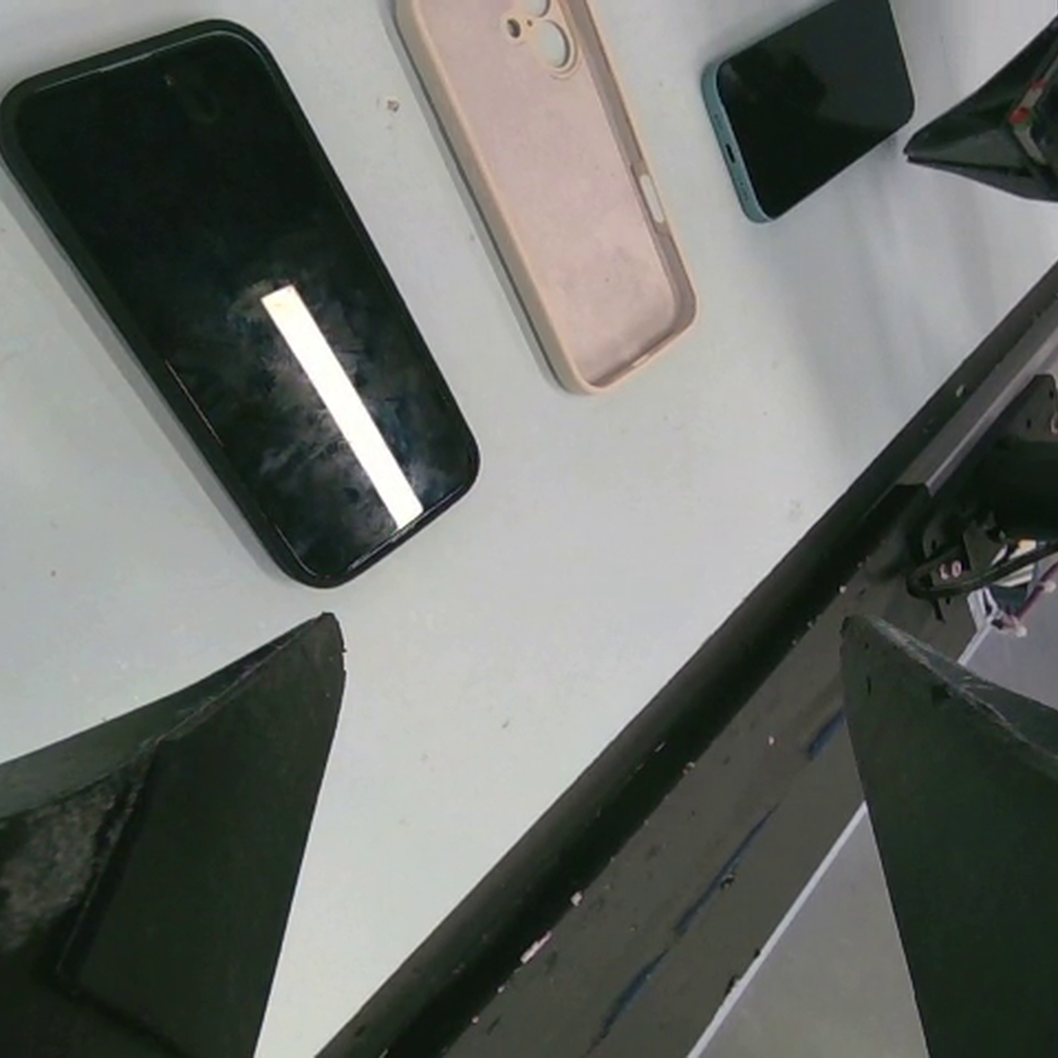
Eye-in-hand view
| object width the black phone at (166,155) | 7.5 cm |
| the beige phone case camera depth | 30.8 cm |
